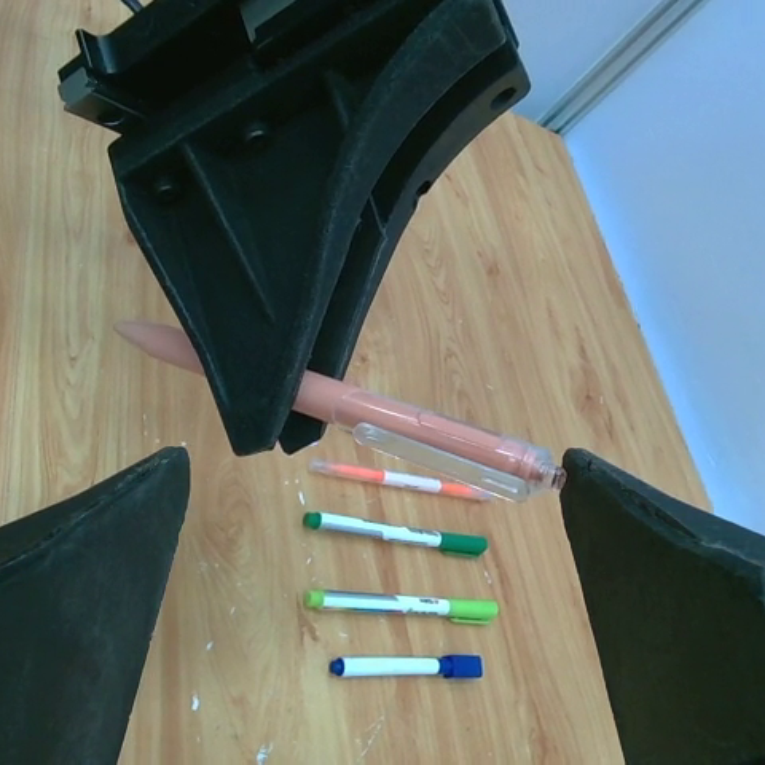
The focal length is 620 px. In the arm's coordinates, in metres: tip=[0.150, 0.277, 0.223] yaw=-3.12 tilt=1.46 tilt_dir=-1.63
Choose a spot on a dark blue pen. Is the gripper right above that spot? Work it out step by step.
Dark blue pen: at (407, 665)
Going straight down, the gripper lands at: (108, 614)
Offset right in the picture ≈ 0.169 m
Offset up in the picture ≈ -0.010 m
Picture right, in the arm's axes = (cos(yaw), sin(yaw)) = (cos(-3.12), sin(-3.12)) = (-1.000, -0.022)
Picture up, in the arm's axes = (-sin(yaw), cos(yaw)) = (0.022, -1.000)
Move = offset right × picture right + offset up × picture up = 0.169 × (-1.000, -0.022) + (-0.010) × (0.022, -1.000) = (-0.169, 0.006) m
Goal = tip + move = (0.150, 0.277) + (-0.169, 0.006) = (-0.019, 0.283) m
Length of the move = √((-0.169)² + 0.006²) = 0.169 m
Lined up (within 0.02 m)? 0.169 ≥ 0.02, so no
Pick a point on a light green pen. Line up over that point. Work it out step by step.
Light green pen: at (402, 603)
Going straight down, the gripper lands at: (108, 614)
Offset right in the picture ≈ 0.166 m
Offset up in the picture ≈ 0.025 m
Picture right, in the arm's axes = (cos(yaw), sin(yaw)) = (cos(-3.12), sin(-3.12)) = (-1.000, -0.022)
Picture up, in the arm's axes = (-sin(yaw), cos(yaw)) = (0.022, -1.000)
Move = offset right × picture right + offset up × picture up = 0.166 × (-1.000, -0.022) + 0.025 × (0.022, -1.000) = (-0.165, -0.029) m
Goal = tip + move = (0.150, 0.277) + (-0.165, -0.029) = (-0.015, 0.248) m
Length of the move = √((-0.165)² + (-0.029)²) = 0.168 m
Lined up before moving (within 0.02 m)? 0.168 ≥ 0.02, so no
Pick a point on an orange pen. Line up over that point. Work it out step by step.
Orange pen: at (399, 480)
Going straight down, the gripper lands at: (108, 614)
Offset right in the picture ≈ 0.164 m
Offset up in the picture ≈ 0.105 m
Picture right, in the arm's axes = (cos(yaw), sin(yaw)) = (cos(-3.12), sin(-3.12)) = (-1.000, -0.022)
Picture up, in the arm's axes = (-sin(yaw), cos(yaw)) = (0.022, -1.000)
Move = offset right × picture right + offset up × picture up = 0.164 × (-1.000, -0.022) + 0.105 × (0.022, -1.000) = (-0.162, -0.109) m
Goal = tip + move = (0.150, 0.277) + (-0.162, -0.109) = (-0.012, 0.168) m
Length of the move = √((-0.162)² + (-0.109)²) = 0.195 m
Lined up before moving (within 0.02 m)? 0.195 ≥ 0.02, so no
